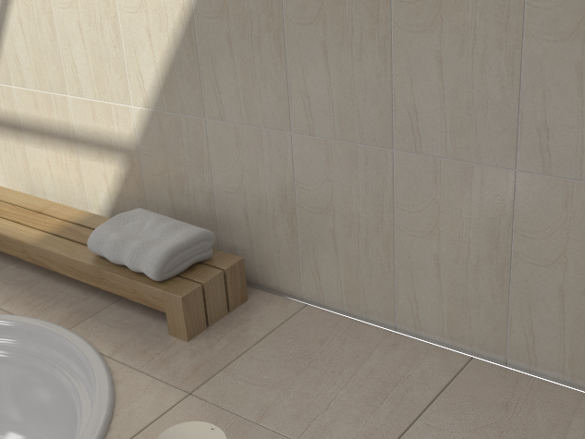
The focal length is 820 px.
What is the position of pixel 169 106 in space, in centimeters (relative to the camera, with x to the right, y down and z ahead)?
(-36, -33, 239)

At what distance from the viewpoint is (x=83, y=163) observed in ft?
9.01

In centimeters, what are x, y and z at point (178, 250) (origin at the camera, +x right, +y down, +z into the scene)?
(-31, 8, 220)

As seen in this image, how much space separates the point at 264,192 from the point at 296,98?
315 millimetres

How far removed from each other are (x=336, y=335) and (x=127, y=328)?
1.92ft

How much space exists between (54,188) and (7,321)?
723 mm

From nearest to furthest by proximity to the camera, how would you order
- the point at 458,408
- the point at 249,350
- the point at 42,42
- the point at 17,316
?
the point at 458,408
the point at 249,350
the point at 17,316
the point at 42,42

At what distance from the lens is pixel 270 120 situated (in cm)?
218

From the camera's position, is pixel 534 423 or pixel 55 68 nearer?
pixel 534 423

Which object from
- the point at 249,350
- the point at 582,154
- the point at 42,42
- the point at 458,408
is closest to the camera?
the point at 582,154

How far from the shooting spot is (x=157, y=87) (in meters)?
2.39

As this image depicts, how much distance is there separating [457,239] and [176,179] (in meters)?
0.93

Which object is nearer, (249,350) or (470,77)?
(470,77)

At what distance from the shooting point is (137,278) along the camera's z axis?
2.24 m

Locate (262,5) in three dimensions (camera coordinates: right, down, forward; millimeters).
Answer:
(-77, -536, 2051)

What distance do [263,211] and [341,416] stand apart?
0.68 m

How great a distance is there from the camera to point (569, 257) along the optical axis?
1815mm

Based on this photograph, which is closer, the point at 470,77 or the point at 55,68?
the point at 470,77

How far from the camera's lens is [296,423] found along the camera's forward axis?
6.08ft

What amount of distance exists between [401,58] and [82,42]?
1.12 m

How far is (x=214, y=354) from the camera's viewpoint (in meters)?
2.13

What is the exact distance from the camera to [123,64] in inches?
96.1

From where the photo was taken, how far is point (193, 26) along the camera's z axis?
7.26 feet
